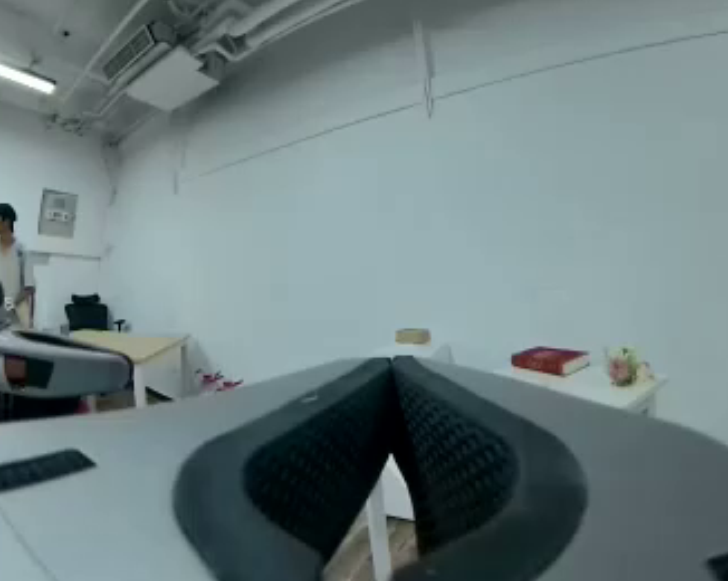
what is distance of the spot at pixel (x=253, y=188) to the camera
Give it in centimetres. Maybe 254.3 cm.
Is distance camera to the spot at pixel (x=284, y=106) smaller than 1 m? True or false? False
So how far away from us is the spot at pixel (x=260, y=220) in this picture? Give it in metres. Around 2.495 m.
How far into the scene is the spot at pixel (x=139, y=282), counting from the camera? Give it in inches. It's 141.6 in away.
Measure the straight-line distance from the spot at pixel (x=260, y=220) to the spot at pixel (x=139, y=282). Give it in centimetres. Roughly 214.4 cm.
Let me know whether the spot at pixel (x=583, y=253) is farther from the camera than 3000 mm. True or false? False
